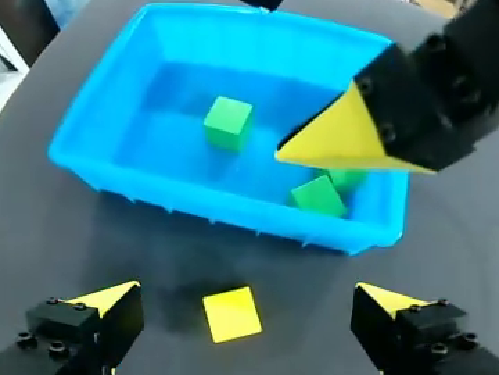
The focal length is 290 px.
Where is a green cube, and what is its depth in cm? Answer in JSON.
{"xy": [228, 120], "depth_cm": 21.2}
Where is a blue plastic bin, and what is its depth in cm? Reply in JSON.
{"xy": [129, 134], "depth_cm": 24.3}
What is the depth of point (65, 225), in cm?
21.8
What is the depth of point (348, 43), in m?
0.208
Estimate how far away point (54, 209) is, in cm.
22.4
